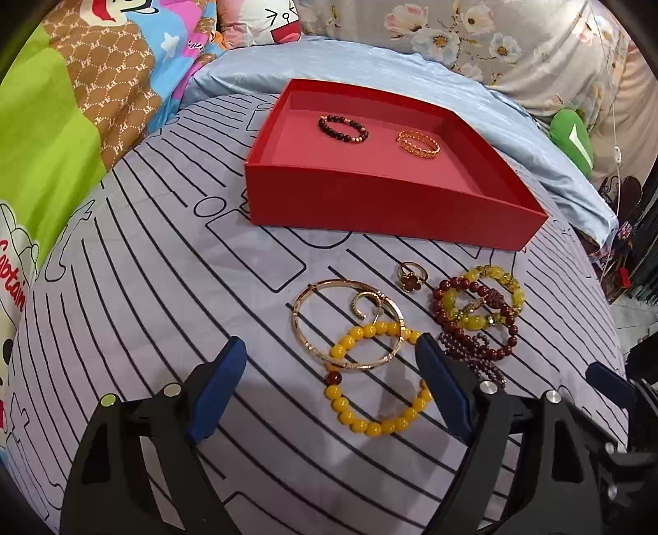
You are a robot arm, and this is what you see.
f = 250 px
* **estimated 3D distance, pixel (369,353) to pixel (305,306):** 4cm
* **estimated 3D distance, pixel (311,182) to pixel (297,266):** 5cm
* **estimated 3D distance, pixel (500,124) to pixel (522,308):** 51cm
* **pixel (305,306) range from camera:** 14cm
